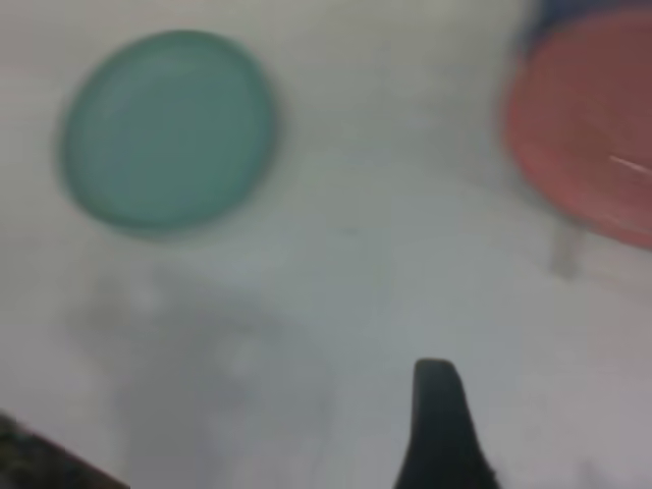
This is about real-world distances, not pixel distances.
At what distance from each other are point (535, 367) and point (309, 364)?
6.21 inches

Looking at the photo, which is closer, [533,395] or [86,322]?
[533,395]

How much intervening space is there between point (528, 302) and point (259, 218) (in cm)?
22.0

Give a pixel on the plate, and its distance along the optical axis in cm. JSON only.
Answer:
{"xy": [168, 126], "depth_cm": 56.3}

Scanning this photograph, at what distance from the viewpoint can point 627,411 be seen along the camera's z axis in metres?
0.400

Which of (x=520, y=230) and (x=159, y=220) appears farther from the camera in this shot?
(x=159, y=220)

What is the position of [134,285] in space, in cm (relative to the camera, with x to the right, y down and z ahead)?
(-15.4, 3.0, 51.6)

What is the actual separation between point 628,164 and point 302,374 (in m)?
0.273

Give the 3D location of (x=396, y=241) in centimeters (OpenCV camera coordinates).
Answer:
(5.9, -0.6, 47.8)

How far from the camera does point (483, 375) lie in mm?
427

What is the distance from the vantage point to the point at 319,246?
0.492 m

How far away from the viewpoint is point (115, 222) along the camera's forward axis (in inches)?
20.94

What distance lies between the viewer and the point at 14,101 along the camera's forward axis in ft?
2.046

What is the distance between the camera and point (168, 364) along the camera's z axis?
484 mm

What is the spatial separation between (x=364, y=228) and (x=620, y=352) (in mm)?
199

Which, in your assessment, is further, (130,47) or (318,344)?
(130,47)

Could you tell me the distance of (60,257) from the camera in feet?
1.784

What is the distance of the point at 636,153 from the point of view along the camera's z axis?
1.417 feet
